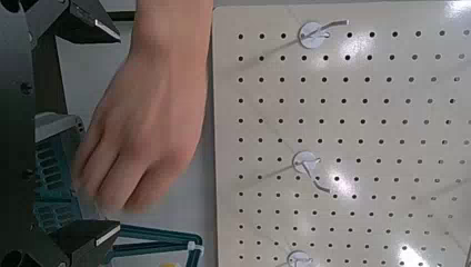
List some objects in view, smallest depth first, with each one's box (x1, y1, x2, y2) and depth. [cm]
1. teal plastic basket: [33, 129, 82, 234]; 25.7 cm
2. white hook: [299, 20, 349, 49]; 30.6 cm
3. white pegboard: [213, 1, 471, 267]; 34.5 cm
4. white hook: [292, 151, 330, 194]; 35.6 cm

